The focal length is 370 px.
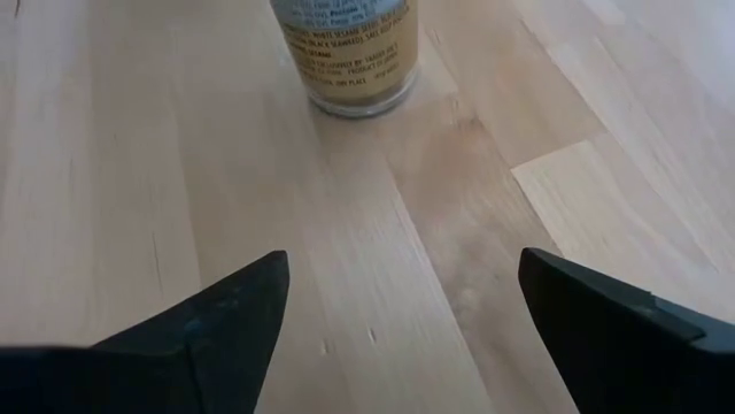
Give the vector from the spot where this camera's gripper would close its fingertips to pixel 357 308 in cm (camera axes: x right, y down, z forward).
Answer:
(-1.5, 2.1, 3.8)

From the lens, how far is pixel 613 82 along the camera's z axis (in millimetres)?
176

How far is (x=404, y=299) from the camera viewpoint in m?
0.146

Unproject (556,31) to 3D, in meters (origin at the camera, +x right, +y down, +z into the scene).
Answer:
(0.098, -0.092, 0.193)

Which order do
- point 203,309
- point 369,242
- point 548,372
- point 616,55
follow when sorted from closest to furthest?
point 203,309, point 548,372, point 369,242, point 616,55

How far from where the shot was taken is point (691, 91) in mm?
169

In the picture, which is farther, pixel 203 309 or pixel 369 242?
pixel 369 242

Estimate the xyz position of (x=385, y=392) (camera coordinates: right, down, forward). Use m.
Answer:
(0.006, 0.066, 0.134)

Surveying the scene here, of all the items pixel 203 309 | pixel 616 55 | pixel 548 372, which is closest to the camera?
pixel 203 309

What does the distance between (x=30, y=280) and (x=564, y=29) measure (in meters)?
0.287

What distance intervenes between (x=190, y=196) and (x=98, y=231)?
0.046 metres

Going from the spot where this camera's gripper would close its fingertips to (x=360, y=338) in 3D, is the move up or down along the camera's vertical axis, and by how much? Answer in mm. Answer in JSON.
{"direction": "down", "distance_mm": 31}

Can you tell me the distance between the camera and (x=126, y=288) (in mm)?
162

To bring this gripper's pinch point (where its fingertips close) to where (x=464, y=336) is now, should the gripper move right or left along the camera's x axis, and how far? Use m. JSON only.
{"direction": "right", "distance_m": 0.025}

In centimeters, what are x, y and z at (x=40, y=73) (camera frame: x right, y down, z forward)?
(-20.1, -8.3, 22.8)

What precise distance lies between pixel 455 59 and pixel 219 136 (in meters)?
0.127

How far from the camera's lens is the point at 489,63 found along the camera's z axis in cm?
18.9

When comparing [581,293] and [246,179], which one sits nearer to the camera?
[581,293]

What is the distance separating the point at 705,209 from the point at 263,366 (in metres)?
0.173

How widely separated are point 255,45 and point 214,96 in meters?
0.040

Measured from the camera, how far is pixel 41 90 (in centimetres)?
22.1

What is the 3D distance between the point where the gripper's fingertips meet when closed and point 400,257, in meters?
0.044

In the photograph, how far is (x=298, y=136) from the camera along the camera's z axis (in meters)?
0.185

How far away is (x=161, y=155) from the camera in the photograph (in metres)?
0.190

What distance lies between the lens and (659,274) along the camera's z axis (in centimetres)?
13.9

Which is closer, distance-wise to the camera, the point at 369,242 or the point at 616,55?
the point at 369,242

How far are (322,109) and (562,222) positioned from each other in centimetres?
12.3
